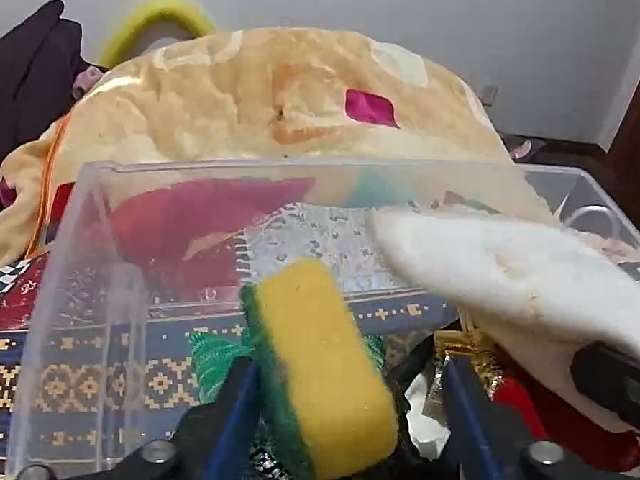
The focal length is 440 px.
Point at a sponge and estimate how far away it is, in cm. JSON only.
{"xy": [331, 415], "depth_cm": 10.6}
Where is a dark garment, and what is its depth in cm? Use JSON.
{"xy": [19, 80], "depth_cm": 51.5}
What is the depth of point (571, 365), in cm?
12.9
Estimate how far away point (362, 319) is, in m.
0.220
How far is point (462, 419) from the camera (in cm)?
9.5
